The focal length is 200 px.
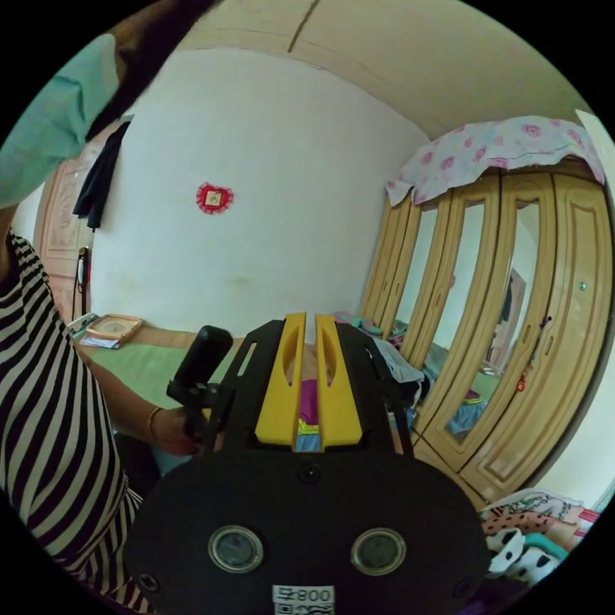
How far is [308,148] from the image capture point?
5.571 feet

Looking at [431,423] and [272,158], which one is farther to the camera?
[272,158]

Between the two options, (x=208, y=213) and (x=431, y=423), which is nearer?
(x=431, y=423)

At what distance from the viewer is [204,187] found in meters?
1.52

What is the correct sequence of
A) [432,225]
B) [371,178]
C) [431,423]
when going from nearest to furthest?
[431,423], [432,225], [371,178]

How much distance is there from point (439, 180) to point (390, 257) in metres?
0.95

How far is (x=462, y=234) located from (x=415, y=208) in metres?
0.60

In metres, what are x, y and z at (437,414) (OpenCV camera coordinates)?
(1.044, 0.834, 1.224)

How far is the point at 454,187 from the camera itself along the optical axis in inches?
51.90

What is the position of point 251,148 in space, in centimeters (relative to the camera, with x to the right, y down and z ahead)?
(-54.4, -154.3, 154.0)

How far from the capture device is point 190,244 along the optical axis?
5.311 ft

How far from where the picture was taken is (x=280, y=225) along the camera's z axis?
1.84 metres

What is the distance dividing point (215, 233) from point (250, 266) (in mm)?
459

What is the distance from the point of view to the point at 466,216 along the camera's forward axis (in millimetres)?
1292

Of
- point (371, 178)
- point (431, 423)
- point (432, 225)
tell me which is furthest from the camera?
point (371, 178)

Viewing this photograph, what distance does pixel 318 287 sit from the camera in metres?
2.15

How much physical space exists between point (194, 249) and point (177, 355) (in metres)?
0.96

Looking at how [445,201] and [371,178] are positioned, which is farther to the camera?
[371,178]

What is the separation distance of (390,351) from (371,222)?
1.50 metres

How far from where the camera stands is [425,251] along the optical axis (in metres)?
1.67

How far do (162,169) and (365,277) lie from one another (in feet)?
8.18

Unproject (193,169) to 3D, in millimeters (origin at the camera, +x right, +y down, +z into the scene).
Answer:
(-1061, -1308, 1430)

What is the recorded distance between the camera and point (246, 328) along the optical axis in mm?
1969
